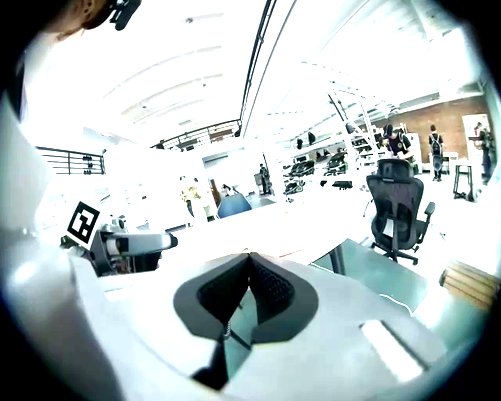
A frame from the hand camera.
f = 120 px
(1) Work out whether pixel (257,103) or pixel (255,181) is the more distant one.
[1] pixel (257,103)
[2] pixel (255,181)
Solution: [2]
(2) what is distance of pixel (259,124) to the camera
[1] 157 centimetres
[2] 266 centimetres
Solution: [2]
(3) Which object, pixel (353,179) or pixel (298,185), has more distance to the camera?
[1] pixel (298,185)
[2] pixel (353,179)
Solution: [1]
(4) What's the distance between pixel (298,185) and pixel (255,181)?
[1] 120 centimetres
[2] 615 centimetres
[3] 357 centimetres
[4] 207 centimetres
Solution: [3]
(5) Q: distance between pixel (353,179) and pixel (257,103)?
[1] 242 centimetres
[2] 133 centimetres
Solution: [1]
